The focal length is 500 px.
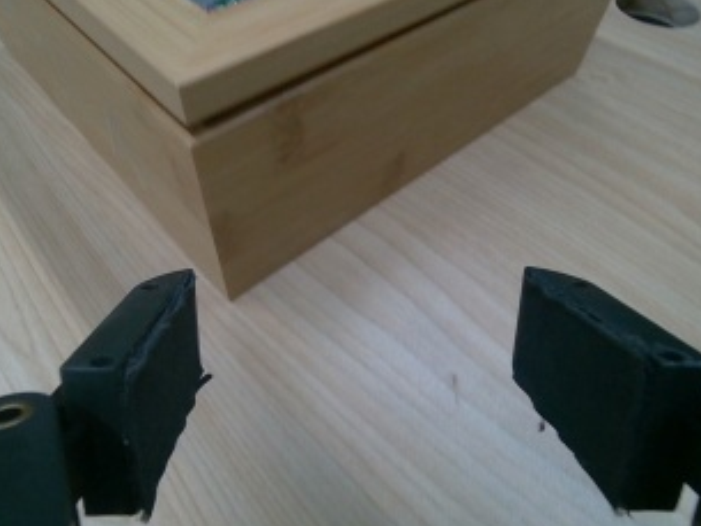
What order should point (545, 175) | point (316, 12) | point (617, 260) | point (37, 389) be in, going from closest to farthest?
point (316, 12), point (37, 389), point (617, 260), point (545, 175)

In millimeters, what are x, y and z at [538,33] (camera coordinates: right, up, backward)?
(81, 99, -220)

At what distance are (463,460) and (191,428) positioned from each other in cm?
8.5

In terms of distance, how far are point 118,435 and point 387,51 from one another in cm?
13.4

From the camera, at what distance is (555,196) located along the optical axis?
0.734 feet

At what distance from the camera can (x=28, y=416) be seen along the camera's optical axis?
59mm

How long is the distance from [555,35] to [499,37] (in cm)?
5.1

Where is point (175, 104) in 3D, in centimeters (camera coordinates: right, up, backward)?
(-4.2, 3.8, -11.8)

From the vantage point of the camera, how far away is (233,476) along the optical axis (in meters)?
0.15

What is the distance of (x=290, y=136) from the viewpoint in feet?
0.49

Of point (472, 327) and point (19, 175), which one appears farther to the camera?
point (19, 175)

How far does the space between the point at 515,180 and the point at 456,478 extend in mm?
134

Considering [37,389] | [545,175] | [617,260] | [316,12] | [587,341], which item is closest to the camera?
[587,341]

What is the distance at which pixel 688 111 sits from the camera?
26.5 cm

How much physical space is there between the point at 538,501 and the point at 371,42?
0.467 feet

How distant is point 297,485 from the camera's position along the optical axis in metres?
0.15

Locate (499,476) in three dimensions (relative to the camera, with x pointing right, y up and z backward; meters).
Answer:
(0.044, -0.064, -0.153)

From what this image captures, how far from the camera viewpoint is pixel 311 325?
0.18 meters

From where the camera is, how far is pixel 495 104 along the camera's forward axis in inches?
9.20

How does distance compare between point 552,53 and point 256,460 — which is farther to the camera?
point 552,53

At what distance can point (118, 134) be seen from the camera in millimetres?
176

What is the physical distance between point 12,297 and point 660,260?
0.821ft
